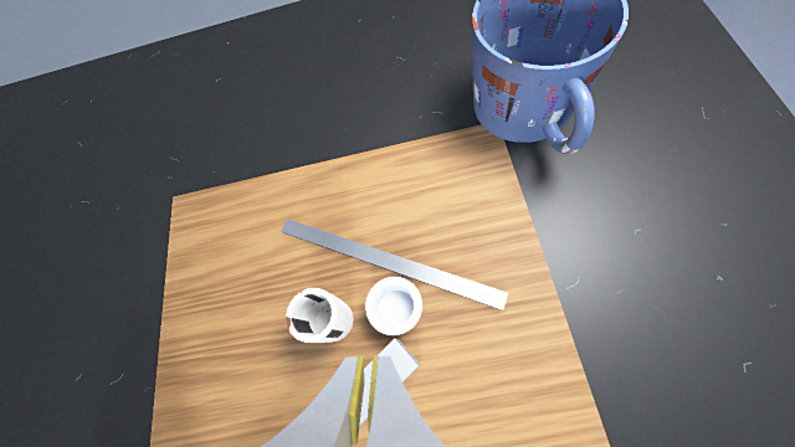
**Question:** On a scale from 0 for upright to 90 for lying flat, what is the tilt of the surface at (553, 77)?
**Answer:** 2°

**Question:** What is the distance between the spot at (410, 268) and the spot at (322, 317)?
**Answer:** 68 mm

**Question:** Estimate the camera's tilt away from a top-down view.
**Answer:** 23°

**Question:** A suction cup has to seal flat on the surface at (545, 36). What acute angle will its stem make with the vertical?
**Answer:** 85°

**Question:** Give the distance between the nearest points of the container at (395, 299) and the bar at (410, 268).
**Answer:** 6 mm

